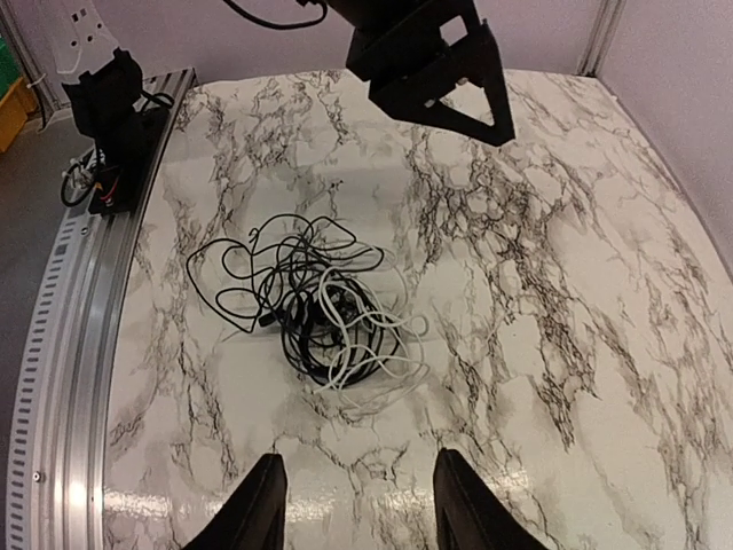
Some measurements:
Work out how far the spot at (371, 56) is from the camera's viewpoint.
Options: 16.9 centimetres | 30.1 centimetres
16.9 centimetres

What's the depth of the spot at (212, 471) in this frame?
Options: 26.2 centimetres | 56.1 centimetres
26.2 centimetres

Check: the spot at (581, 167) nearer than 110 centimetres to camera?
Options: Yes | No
Yes

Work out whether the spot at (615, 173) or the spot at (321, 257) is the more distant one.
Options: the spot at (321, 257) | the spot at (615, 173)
the spot at (615, 173)

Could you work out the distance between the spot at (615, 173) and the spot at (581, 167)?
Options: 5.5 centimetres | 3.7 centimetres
5.5 centimetres

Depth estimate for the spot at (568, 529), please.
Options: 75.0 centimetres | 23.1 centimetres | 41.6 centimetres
23.1 centimetres

